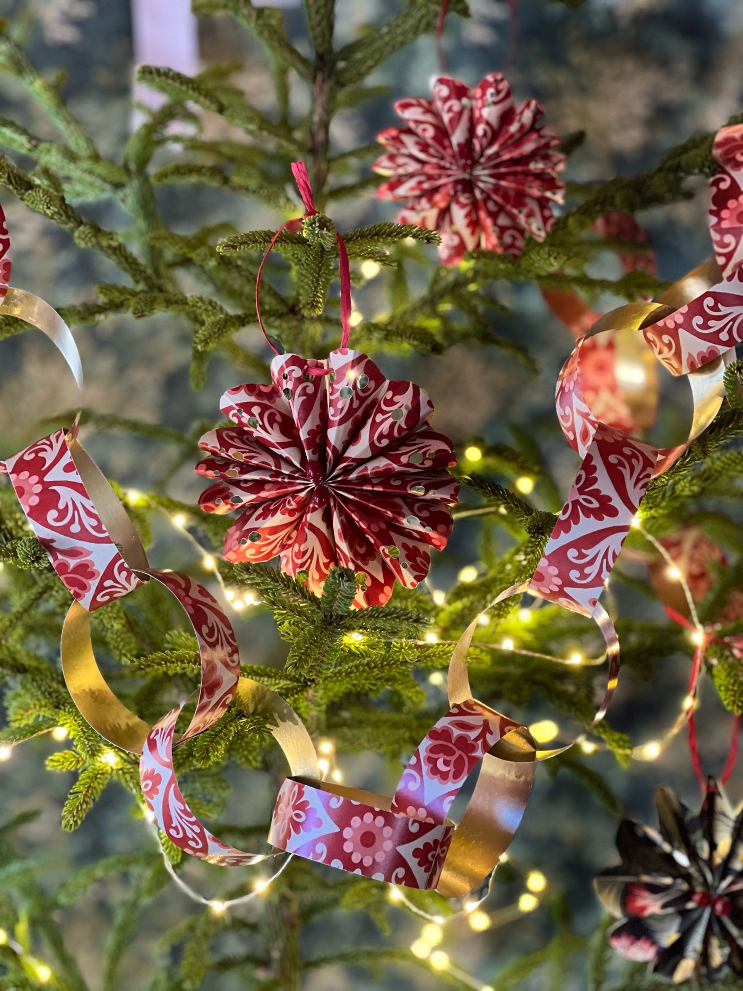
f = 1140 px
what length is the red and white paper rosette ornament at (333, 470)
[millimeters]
~168 millimeters
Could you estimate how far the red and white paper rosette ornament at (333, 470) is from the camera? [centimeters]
~44.3 centimeters
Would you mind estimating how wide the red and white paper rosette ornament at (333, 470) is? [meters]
~0.094 meters
